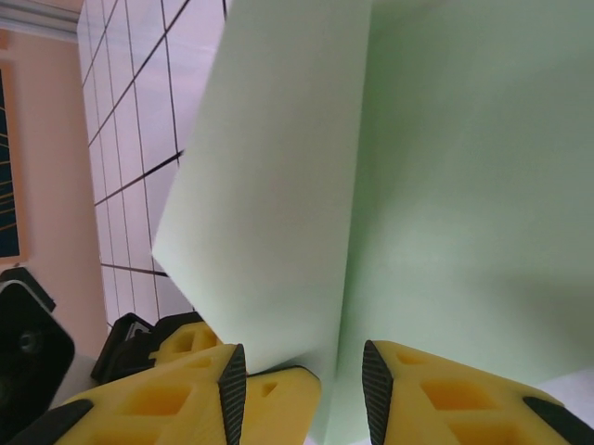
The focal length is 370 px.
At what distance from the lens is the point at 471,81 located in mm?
107

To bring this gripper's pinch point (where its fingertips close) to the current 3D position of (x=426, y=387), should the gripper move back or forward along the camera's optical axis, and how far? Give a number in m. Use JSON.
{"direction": "back", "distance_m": 0.024}

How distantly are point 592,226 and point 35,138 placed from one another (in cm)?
74.2

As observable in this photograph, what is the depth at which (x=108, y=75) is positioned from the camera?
18.26 inches

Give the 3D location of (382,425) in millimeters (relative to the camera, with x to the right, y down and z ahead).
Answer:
(18, 42, 76)

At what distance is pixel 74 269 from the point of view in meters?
0.625

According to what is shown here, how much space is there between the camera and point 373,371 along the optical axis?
83mm

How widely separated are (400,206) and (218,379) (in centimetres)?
8.8

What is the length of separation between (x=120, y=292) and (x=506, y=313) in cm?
52.2

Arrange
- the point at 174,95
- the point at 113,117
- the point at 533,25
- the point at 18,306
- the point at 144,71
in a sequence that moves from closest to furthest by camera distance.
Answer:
the point at 533,25 < the point at 18,306 < the point at 174,95 < the point at 144,71 < the point at 113,117

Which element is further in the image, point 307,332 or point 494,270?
point 307,332

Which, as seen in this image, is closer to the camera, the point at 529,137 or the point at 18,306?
the point at 529,137

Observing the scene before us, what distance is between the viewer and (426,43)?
117 millimetres

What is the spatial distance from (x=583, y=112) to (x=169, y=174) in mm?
292

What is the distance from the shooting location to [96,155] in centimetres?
57.4

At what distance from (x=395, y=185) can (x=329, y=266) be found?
0.038 meters

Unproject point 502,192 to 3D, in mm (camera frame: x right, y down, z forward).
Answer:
(58, -10, 103)

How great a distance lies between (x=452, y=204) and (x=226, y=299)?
8.4 cm

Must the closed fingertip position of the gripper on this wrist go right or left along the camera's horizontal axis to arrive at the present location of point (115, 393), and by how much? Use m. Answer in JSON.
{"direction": "left", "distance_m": 0.035}

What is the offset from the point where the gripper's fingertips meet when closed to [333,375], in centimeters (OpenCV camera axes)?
(1.3, 2.7, 5.9)

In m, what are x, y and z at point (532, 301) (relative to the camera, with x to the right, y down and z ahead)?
(0.064, 0.021, 0.099)

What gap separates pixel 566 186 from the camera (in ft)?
0.298

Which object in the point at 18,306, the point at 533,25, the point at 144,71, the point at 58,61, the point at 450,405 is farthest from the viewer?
the point at 58,61

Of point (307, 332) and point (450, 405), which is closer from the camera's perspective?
point (450, 405)

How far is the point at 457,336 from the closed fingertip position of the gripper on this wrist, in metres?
0.056

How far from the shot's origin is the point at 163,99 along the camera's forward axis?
0.311 meters

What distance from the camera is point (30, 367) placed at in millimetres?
125
